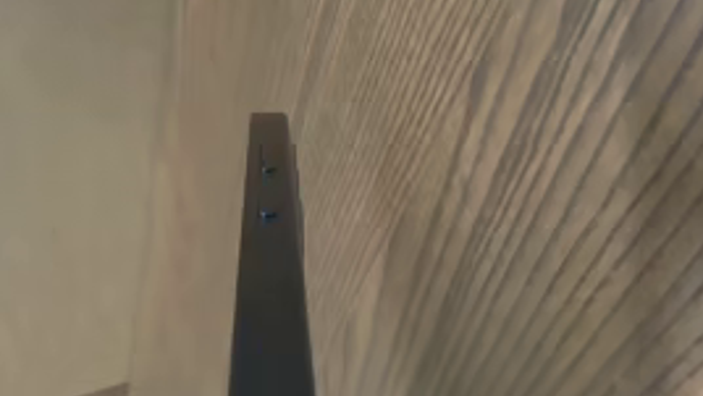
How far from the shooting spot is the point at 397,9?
332 mm

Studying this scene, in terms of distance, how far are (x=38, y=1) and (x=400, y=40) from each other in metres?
0.279

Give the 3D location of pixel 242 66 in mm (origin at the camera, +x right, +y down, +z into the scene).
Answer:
(-62, -74, 478)

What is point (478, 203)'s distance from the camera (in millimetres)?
314

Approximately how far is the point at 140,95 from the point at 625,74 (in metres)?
0.443

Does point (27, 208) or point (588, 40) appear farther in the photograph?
point (27, 208)

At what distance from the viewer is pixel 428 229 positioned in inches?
13.64

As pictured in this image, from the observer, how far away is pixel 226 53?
0.494m

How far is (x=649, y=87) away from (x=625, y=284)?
0.060m

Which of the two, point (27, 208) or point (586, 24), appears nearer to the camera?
point (586, 24)

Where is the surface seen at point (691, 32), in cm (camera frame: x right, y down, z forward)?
(8.5, -4.2, 22.0)

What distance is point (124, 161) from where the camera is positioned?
0.666m

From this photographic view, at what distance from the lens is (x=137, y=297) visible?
2.777ft

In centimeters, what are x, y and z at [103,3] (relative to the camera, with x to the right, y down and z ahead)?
(-15.8, -12.4, 53.3)

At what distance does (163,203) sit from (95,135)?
0.290 ft

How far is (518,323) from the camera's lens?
31.0cm

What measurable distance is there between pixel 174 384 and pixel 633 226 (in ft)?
2.040

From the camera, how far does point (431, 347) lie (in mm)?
366

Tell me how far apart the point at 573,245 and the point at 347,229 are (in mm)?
153

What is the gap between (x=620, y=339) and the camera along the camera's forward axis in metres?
0.266
